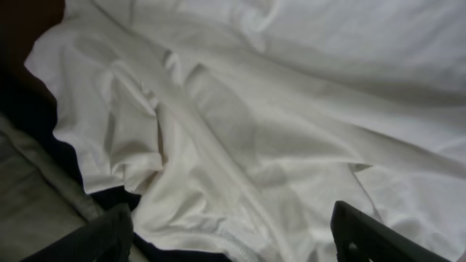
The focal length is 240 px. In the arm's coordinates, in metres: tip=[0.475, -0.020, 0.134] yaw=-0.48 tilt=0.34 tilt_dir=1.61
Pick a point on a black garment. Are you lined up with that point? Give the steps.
Black garment: at (33, 131)
Where the gripper would land: (258, 144)
Error right in the picture ≈ -0.246 m
Error up in the picture ≈ 0.005 m
Picture right, in the arm's axes = (cos(yaw), sin(yaw)) = (cos(-0.48), sin(-0.48)) = (0.887, -0.462)
Picture up, in the arm's axes = (-sin(yaw), cos(yaw)) = (0.462, 0.887)
Move = error right × picture right + error up × picture up = -0.246 × (0.887, -0.462) + 0.005 × (0.462, 0.887) = (-0.216, 0.118) m
Target = tip + move = (0.475, -0.020) + (-0.216, 0.118) = (0.259, 0.098) m
Length of the move = √((-0.216)² + 0.118²) = 0.246 m
Lined up (within 0.02 m)? 0.246 ≥ 0.02, so no
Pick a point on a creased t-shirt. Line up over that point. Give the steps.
Creased t-shirt: at (292, 109)
Where the gripper would land: (258, 144)
Error right in the picture ≈ 0.030 m
Error up in the picture ≈ 0.035 m
Picture right, in the arm's axes = (cos(yaw), sin(yaw)) = (cos(-0.48), sin(-0.48)) = (0.887, -0.462)
Picture up, in the arm's axes = (-sin(yaw), cos(yaw)) = (0.462, 0.887)
Move = error right × picture right + error up × picture up = 0.030 × (0.887, -0.462) + 0.035 × (0.462, 0.887) = (0.043, 0.017) m
Target = tip + move = (0.475, -0.020) + (0.043, 0.017) = (0.518, -0.003) m
Length of the move = √(0.043² + 0.017²) = 0.046 m
Lined up before moving (within 0.02 m)? 0.046 ≥ 0.02, so no
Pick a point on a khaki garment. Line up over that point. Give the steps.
Khaki garment: at (30, 211)
Where the gripper would land: (258, 144)
Error right in the picture ≈ -0.239 m
Error up in the picture ≈ -0.080 m
Picture right, in the arm's axes = (cos(yaw), sin(yaw)) = (cos(-0.48), sin(-0.48)) = (0.887, -0.462)
Picture up, in the arm's axes = (-sin(yaw), cos(yaw)) = (0.462, 0.887)
Move = error right × picture right + error up × picture up = -0.239 × (0.887, -0.462) + (-0.080) × (0.462, 0.887) = (-0.249, 0.039) m
Target = tip + move = (0.475, -0.020) + (-0.249, 0.039) = (0.226, 0.019) m
Length of the move = √((-0.249)² + 0.039²) = 0.252 m
Lined up before moving (within 0.02 m)? 0.252 ≥ 0.02, so no
